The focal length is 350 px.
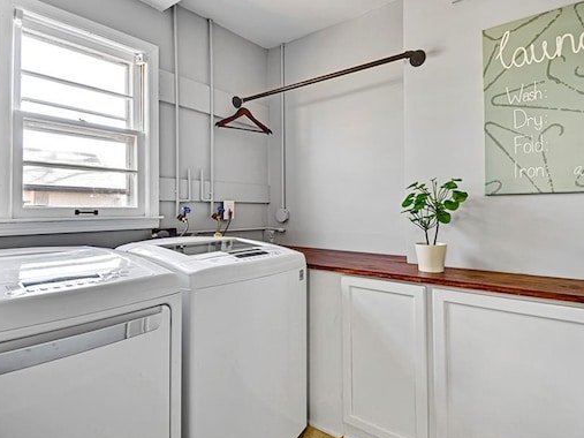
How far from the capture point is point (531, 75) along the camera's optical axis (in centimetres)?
153

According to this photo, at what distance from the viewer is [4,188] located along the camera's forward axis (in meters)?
1.61

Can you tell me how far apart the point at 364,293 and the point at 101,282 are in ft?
3.77

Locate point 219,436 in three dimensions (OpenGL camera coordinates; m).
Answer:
(-0.29, -0.88, -1.43)

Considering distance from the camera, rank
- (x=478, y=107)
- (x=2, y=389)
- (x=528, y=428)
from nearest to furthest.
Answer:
1. (x=2, y=389)
2. (x=528, y=428)
3. (x=478, y=107)

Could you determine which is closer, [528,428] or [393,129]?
[528,428]

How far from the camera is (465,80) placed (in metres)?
1.74

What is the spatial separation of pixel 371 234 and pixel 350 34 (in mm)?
1443

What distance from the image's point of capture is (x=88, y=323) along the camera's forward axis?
41.8 inches

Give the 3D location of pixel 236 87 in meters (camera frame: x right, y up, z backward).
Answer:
(-0.42, 1.01, -2.69)

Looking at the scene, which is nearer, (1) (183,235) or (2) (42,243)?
(2) (42,243)

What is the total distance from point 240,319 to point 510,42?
5.96 feet

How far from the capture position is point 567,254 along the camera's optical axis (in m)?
1.46

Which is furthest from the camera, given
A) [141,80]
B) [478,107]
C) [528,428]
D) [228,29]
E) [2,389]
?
[228,29]

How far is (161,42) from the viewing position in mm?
2206

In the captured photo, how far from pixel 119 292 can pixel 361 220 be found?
166 centimetres

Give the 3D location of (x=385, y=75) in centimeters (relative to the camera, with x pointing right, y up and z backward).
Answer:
(63, 95, -226)

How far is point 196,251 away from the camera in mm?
1714

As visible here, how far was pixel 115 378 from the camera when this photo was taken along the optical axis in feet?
3.67

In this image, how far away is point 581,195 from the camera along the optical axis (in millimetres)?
1425

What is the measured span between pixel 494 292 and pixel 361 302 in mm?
626

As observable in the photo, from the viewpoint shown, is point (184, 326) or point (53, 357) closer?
point (53, 357)

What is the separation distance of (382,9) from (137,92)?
65.3 inches
